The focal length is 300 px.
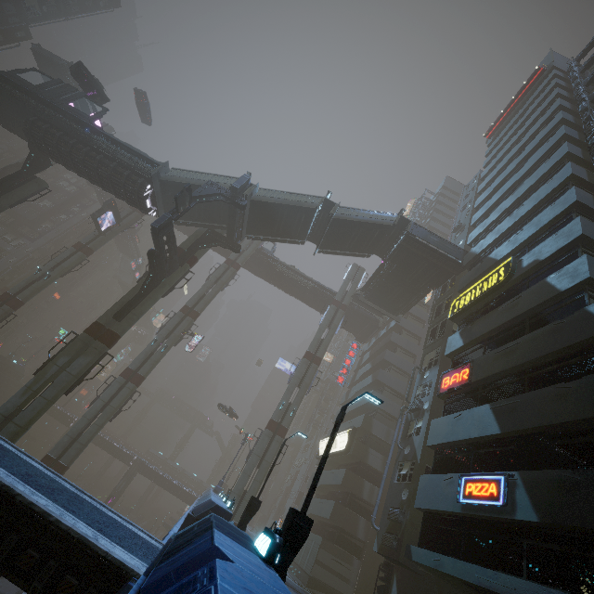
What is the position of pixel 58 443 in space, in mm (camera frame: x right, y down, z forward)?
(-20841, 12797, 26000)

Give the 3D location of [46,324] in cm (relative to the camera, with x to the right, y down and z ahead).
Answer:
(-6064, 664, 7200)

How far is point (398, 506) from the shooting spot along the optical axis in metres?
17.9

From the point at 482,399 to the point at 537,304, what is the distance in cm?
515

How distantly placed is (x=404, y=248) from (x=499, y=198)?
846 centimetres

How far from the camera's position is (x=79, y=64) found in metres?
25.9

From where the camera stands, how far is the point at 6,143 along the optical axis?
64312mm

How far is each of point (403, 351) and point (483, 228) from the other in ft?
63.7

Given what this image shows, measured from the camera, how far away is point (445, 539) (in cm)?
1205

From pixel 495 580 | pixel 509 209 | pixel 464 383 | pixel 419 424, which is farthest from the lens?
pixel 509 209

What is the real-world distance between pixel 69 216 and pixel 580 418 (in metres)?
77.9

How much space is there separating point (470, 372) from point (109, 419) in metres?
30.5

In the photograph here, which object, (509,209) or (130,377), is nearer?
(509,209)

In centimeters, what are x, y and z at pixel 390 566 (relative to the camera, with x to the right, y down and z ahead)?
(572, 1654, 1822)

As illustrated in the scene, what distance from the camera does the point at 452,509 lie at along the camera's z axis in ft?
39.5

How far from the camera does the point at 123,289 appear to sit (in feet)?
237

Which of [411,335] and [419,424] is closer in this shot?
[419,424]

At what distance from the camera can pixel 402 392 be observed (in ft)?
117

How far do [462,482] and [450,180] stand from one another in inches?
2643

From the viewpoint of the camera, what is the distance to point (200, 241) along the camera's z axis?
26.7m

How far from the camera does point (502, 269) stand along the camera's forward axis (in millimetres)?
17844

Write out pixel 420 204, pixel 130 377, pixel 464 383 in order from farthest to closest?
1. pixel 420 204
2. pixel 130 377
3. pixel 464 383

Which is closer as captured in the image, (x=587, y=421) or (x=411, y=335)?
(x=587, y=421)
